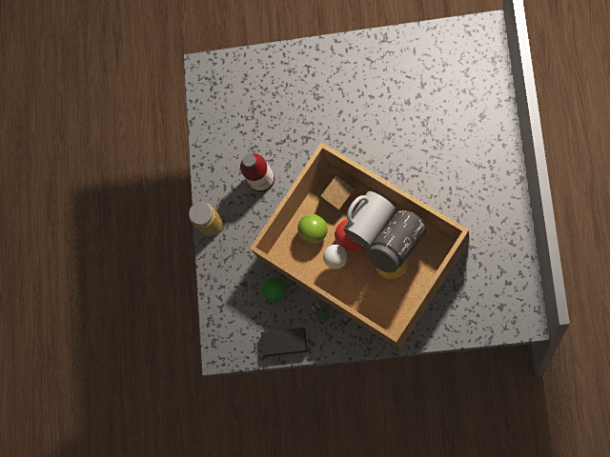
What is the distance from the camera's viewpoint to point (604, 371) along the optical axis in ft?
10.141

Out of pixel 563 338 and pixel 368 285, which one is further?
pixel 563 338

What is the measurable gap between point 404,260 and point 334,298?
0.589 ft

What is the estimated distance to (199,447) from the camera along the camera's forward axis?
3.212 meters

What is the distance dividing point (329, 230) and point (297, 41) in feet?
1.641

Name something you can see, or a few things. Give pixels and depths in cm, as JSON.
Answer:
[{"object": "box", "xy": [283, 342], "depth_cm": 255.5}, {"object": "jar", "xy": [396, 241], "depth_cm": 243.9}]

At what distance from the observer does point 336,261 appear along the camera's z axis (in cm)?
251.8

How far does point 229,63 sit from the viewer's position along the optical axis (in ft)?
9.098

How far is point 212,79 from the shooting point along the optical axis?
2769mm

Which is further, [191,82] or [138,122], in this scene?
[138,122]

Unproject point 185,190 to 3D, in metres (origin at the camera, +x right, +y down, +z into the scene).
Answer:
(-0.371, -0.117, 3.411)

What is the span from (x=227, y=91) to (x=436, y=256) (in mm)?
672

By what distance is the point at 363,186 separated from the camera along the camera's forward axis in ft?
8.659

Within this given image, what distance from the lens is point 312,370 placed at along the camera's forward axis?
3217mm

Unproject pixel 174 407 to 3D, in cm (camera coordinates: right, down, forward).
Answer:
(-38.5, 52.9, 325.3)

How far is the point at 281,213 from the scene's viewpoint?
2556 mm

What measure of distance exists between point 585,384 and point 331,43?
1.207 meters
